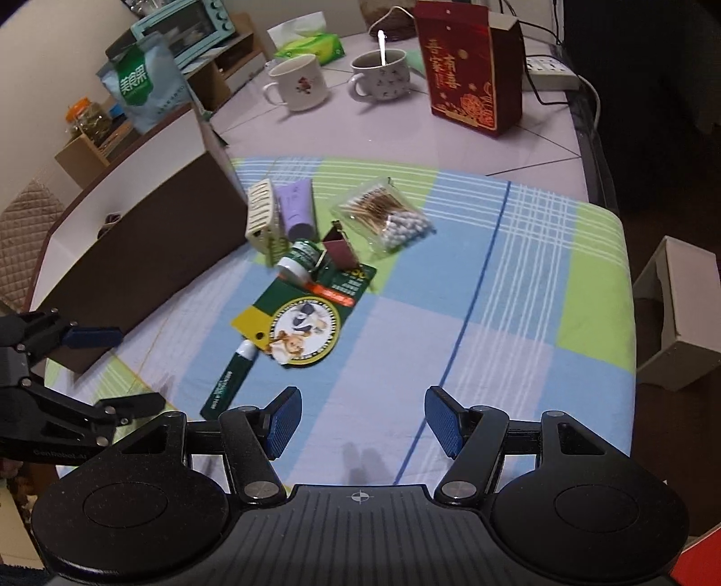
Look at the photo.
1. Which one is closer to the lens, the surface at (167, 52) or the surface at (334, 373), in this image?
the surface at (334, 373)
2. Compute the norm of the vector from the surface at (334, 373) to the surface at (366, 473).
about 8.2 cm
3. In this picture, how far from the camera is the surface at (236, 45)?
about 104.7 cm
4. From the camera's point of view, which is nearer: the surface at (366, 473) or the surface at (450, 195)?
the surface at (366, 473)
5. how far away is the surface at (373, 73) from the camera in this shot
about 38.9 cm
